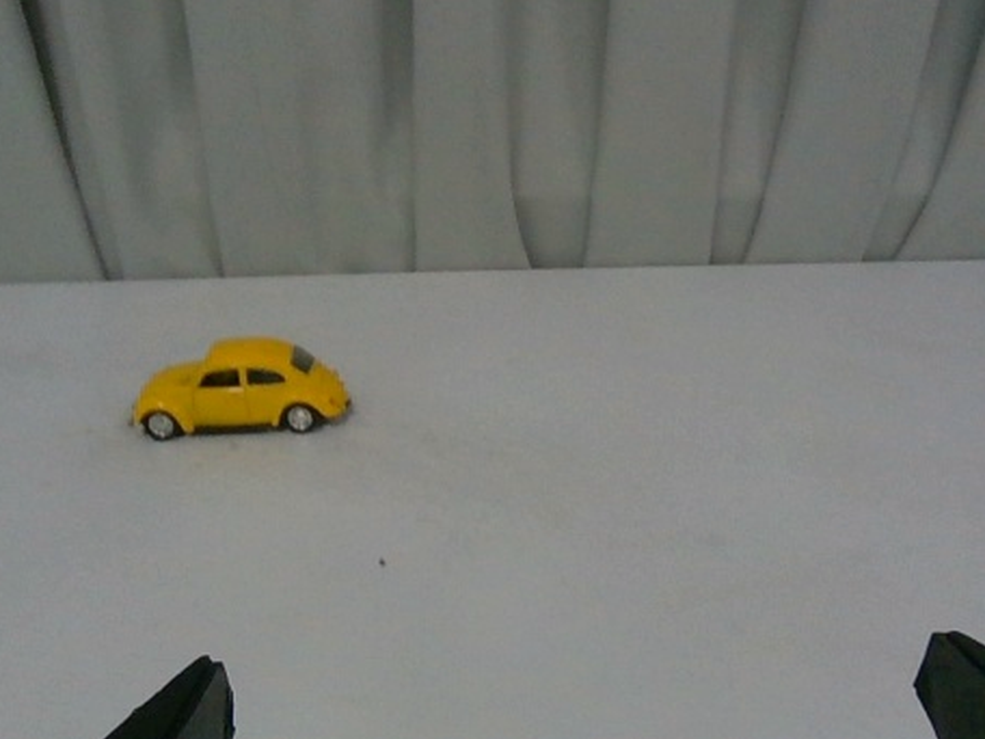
How much further along its pointing direction must the tool tip go to reach the level of the toy in centimetres?
=> 37.3
From the jaws, how far left or right is the toy in centimetres? Use signs: + is right.
=> -13.1
